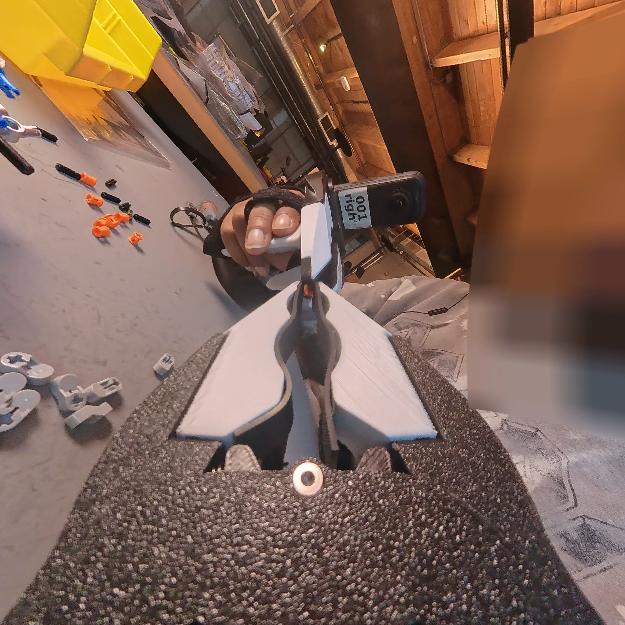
> How much farther away does point x=353, y=48 sit than point x=224, y=100 (centimetres)? Number only.
261.5
> Work out how far the grey table at pixel x=101, y=304 is from point x=353, y=48. Use centimetres. Number only.
441.4
> Looking from the camera, how much further away is point x=51, y=44 than the grey table at pixel x=101, y=304 (centimetres)? Number only.
5.8
> What's the camera's distance to point x=187, y=168 (centimetres)? Number only.
49.0
> What depth does the camera see point x=57, y=324 at (centimetres)? Number only.
12.6
